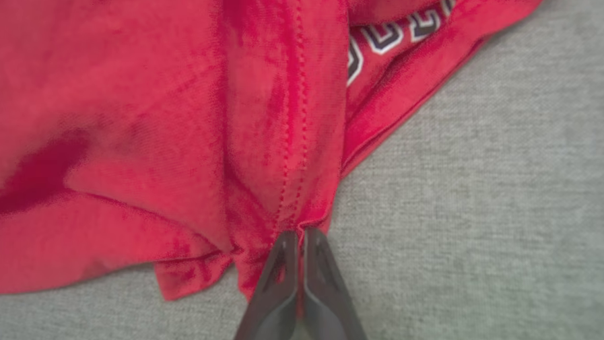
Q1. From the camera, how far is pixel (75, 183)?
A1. around 106 millimetres

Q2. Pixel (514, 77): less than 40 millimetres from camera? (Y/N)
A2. N

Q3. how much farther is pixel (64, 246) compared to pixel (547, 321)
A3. around 36 millimetres

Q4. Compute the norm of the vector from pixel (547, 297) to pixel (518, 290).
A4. around 6 millimetres

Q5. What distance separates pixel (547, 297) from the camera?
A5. around 75 millimetres

